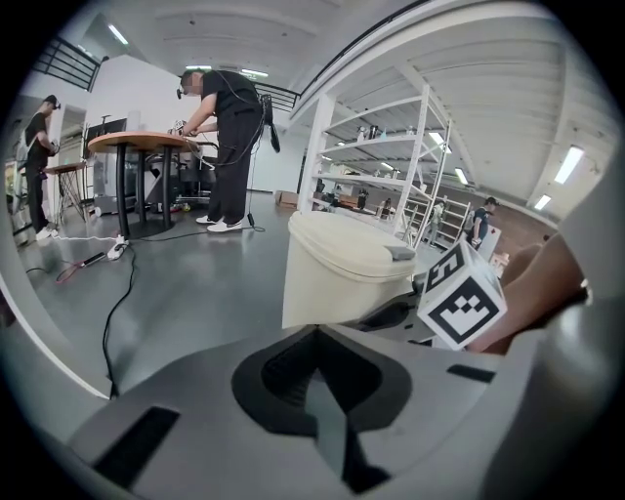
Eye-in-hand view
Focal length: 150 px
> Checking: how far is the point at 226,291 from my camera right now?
Estimated at 58.1 cm.
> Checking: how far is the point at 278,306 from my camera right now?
Estimated at 58.6 cm.
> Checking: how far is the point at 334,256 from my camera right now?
Estimated at 19.6 cm.
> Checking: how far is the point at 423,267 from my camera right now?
Estimated at 234.9 cm.
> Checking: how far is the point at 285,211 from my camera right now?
Estimated at 252.6 cm.
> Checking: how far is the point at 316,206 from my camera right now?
Estimated at 291.3 cm.
